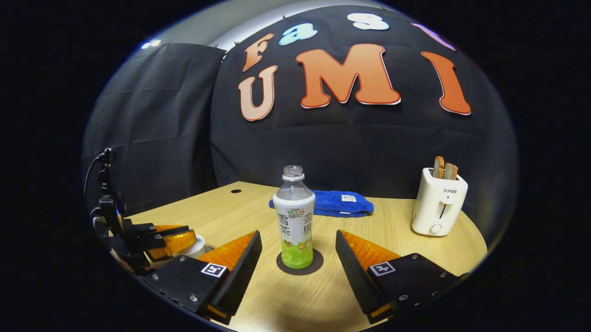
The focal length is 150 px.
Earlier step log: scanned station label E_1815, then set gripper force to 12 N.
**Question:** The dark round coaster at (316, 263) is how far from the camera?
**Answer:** approximately 0.217 m

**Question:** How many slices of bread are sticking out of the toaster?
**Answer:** Two slices

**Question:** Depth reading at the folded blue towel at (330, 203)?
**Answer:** approximately 0.426 m

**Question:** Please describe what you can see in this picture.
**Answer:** A bottle with green at its base stands on a wooden table between two orange-and-black gripper fingers, with a blue cloth and a white toaster behind it and large letters on a black curtain.

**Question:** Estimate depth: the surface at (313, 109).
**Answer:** approximately 0.472 m

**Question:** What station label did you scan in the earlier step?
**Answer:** The station label scanned was E_1815.

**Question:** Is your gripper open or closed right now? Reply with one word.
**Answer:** Open

